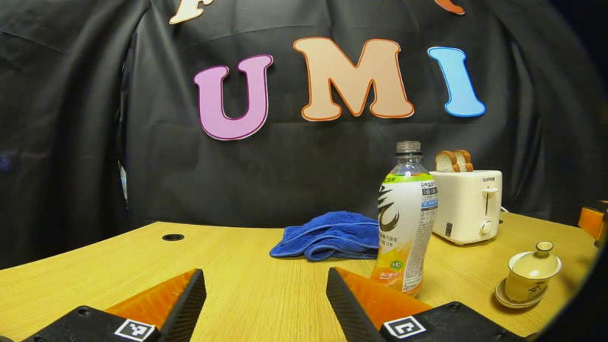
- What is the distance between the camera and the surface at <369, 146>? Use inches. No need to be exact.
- 28 in
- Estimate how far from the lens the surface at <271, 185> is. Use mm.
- 733 mm
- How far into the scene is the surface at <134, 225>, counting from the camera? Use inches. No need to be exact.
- 25 in
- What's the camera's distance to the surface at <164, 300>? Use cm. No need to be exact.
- 9 cm
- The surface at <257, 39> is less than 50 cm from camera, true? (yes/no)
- No
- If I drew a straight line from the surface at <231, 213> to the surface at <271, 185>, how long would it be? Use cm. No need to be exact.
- 17 cm
